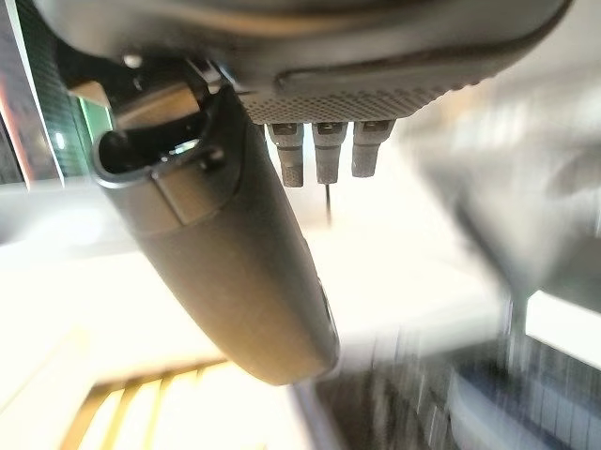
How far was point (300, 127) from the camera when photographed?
11.9cm

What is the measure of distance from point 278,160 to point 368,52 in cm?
11.6

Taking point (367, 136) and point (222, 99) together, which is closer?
point (222, 99)

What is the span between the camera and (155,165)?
48mm

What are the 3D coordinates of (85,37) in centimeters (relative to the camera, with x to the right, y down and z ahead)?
(-3.1, -2.9, 4.1)

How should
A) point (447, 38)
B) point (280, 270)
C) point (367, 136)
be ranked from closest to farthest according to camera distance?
point (447, 38)
point (280, 270)
point (367, 136)

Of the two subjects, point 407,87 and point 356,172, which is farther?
point 356,172

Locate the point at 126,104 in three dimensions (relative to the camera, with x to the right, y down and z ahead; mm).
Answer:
(-30, -22, 49)

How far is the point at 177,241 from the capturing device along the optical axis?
2.18 inches

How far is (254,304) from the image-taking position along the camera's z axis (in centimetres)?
6.8

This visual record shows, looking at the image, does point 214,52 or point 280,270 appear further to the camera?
point 280,270

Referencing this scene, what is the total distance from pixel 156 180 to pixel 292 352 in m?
0.06

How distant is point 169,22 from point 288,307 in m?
0.06

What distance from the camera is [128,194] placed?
1.96 inches

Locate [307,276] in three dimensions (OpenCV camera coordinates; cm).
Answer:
(0.2, 1.2, 7.9)

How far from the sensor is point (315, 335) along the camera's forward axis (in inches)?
3.31

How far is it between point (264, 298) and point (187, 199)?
1.20 inches

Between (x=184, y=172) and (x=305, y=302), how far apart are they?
47 millimetres

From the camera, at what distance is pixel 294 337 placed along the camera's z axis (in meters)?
0.08

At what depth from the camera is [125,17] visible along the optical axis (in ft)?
0.13

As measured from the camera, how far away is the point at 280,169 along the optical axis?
14.5 cm

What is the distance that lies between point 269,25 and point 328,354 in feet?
0.28

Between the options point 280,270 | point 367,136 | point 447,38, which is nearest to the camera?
point 447,38
